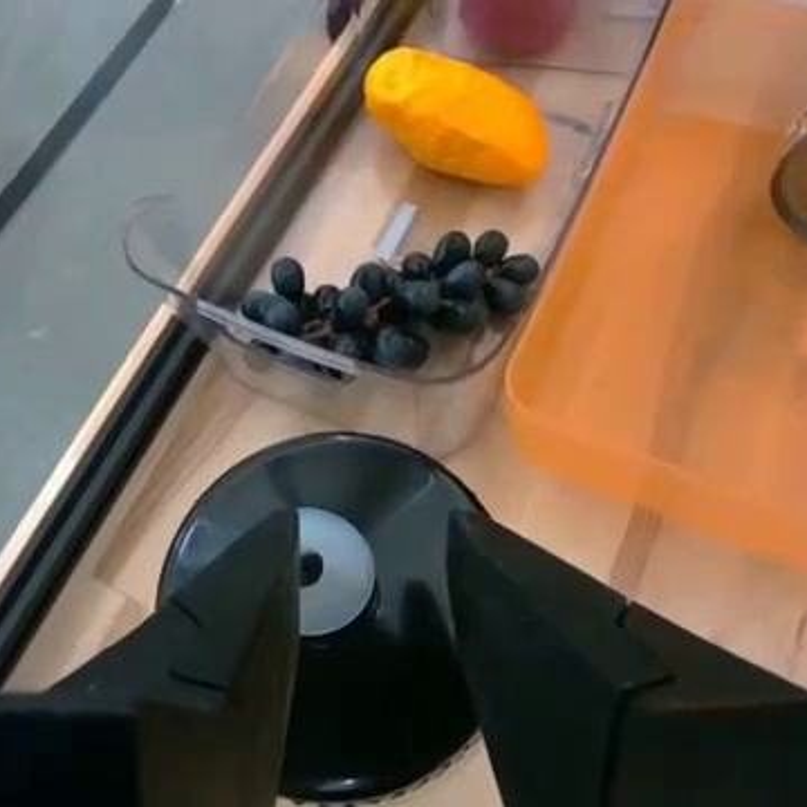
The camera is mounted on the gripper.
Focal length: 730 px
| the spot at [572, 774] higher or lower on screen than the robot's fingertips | lower |
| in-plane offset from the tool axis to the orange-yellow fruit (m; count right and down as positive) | +0.070, -0.067 |
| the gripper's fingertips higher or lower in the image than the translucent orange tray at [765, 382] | lower |
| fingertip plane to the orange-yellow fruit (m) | 0.309 |
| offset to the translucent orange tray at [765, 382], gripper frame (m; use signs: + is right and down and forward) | +0.203, +0.048, +0.229 |
